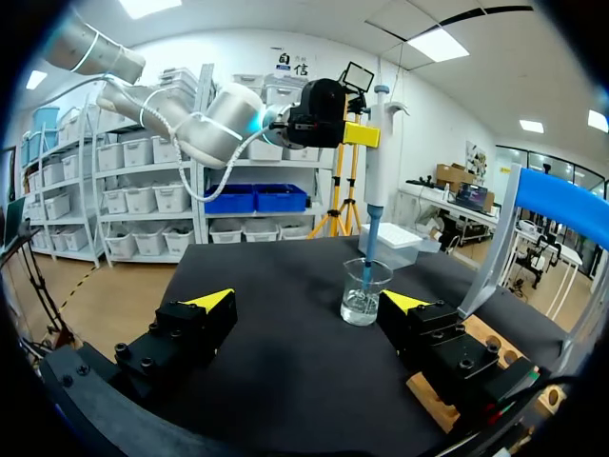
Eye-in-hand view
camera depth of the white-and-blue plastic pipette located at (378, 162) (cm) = 21
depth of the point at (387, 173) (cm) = 21
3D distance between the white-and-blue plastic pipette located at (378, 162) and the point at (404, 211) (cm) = 280
